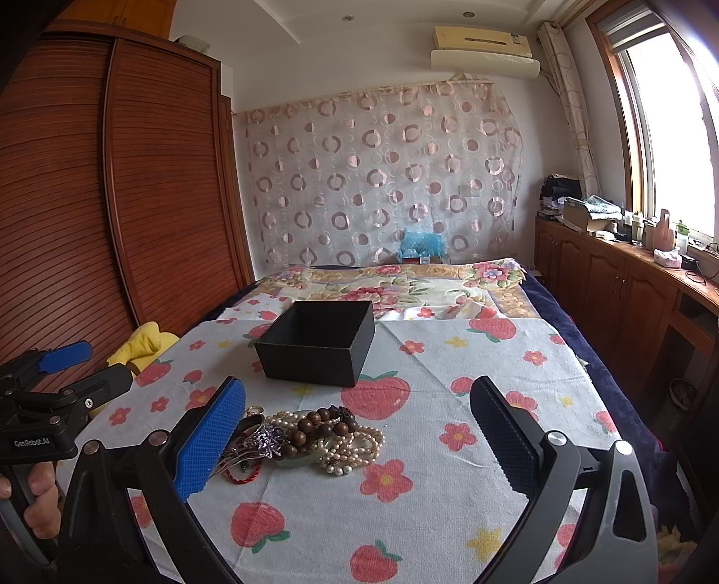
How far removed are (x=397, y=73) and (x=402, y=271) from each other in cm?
167.0

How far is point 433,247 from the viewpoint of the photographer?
2.08 metres

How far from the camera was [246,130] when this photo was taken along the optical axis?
1.98 m

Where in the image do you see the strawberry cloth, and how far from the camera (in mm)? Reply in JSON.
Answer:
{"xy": [449, 494], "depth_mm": 179}

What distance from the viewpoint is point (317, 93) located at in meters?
1.80

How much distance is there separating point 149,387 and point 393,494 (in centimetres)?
39.4

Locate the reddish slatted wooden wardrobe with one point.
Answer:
(90, 193)

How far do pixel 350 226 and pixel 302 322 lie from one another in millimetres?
1882

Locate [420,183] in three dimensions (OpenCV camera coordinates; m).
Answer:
(0.487, -0.927, 1.988)

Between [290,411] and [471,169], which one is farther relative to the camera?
[471,169]

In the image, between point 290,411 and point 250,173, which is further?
point 250,173

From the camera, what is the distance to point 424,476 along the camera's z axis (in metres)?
0.20

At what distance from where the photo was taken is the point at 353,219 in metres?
2.18

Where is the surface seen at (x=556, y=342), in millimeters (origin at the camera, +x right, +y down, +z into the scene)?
(294, 59, 333)

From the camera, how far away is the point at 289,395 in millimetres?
318

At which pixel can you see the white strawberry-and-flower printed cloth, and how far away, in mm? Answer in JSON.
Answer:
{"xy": [427, 484], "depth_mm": 193}

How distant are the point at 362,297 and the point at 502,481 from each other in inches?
44.70

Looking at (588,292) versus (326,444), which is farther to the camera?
(588,292)

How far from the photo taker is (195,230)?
1.10 meters

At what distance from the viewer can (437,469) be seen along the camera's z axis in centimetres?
20.5
